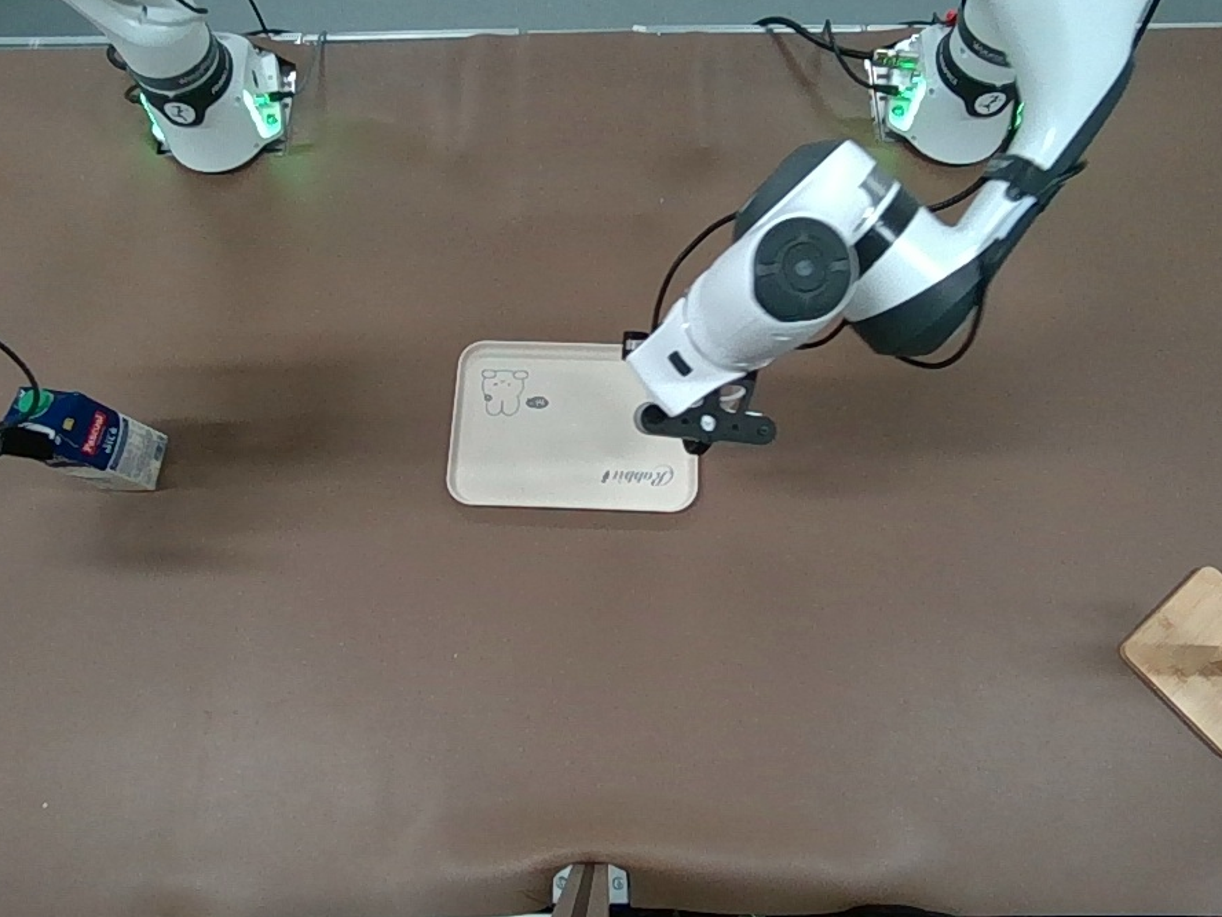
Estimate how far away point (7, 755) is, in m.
1.012
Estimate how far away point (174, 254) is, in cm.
124.2
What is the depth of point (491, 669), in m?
1.039
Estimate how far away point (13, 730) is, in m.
1.027
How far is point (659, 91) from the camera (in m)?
1.308
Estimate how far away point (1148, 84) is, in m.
1.315
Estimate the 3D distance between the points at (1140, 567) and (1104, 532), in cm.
5.4
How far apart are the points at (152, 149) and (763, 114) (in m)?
0.873
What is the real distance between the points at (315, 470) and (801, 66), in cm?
90.2
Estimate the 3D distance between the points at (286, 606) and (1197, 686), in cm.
103.1
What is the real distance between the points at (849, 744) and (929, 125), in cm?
81.7
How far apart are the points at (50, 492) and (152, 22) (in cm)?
57.6
